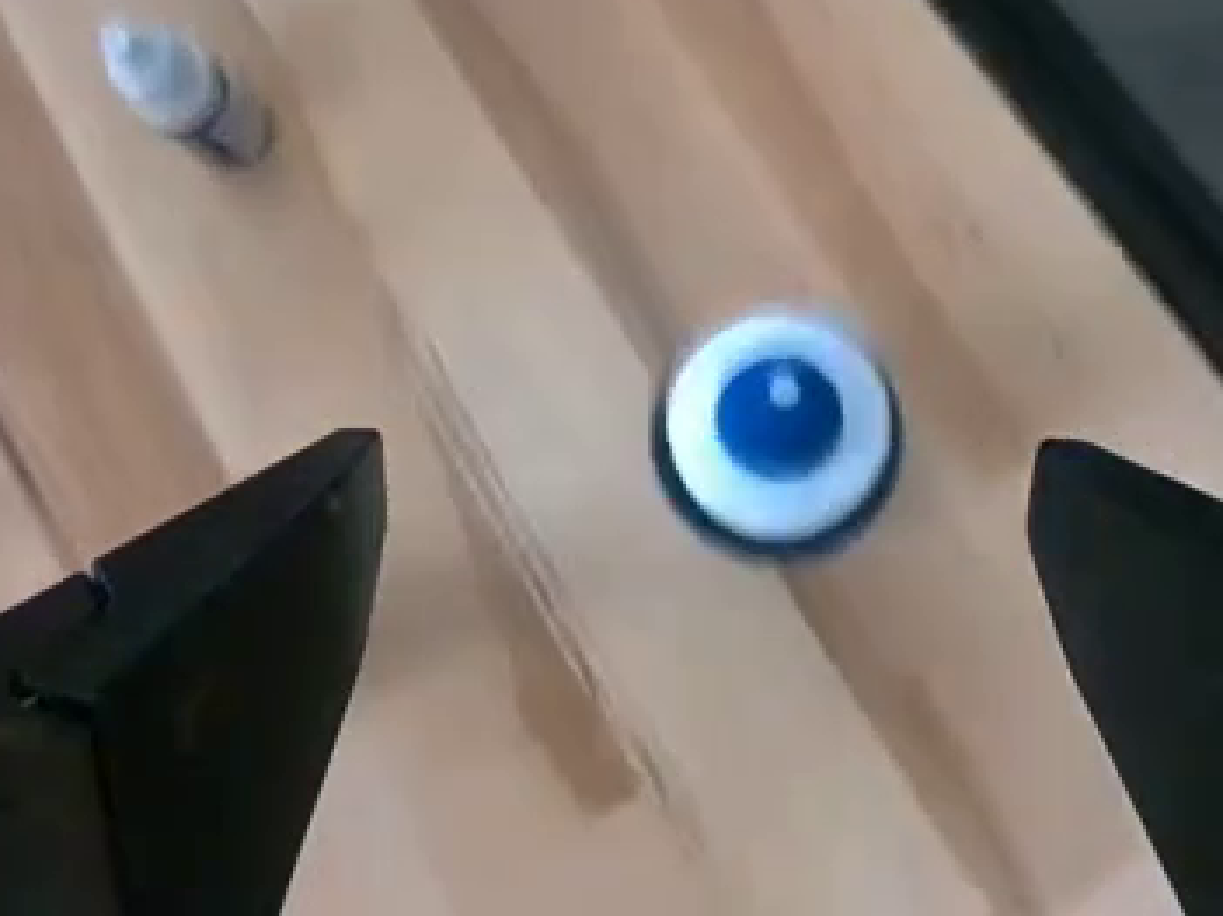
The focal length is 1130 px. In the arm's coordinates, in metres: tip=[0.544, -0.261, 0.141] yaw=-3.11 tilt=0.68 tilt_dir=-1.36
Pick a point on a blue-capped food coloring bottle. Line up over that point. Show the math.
Blue-capped food coloring bottle: at (778, 430)
Where the gripper would land: (747, 527)
Offset right in the image ~ 0.004 m
Offset up in the image ~ 0.010 m
Image right, in the arm's axes = (cos(yaw), sin(yaw)) = (cos(-3.11), sin(-3.11)) = (-1.000, -0.032)
Image up, in the arm's axes = (-sin(yaw), cos(yaw)) = (0.032, -1.000)
Move = offset right * image right + offset up * image up = 0.004 * (-1.000, -0.032) + 0.010 * (0.032, -1.000) = (-0.004, -0.010) m
Target = tip + move = (0.544, -0.261) + (-0.004, -0.010) = (0.540, -0.271) m
Length of the move = sqrt((-0.004)**2 + (-0.010)**2) = 0.011 m
Lined up already (within 0.02 m)? 0.011 < 0.02, so yes
